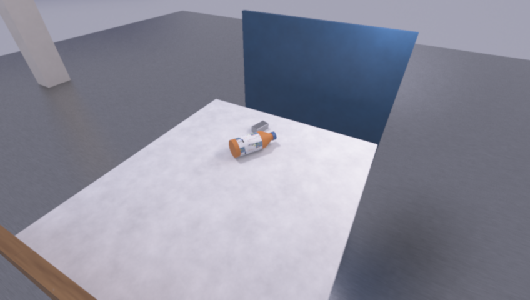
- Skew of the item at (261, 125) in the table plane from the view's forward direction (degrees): 43
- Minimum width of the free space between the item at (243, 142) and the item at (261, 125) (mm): 44
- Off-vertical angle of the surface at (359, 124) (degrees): 0
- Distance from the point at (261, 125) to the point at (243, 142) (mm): 168
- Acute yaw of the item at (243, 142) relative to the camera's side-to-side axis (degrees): 30
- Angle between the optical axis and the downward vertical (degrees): 52
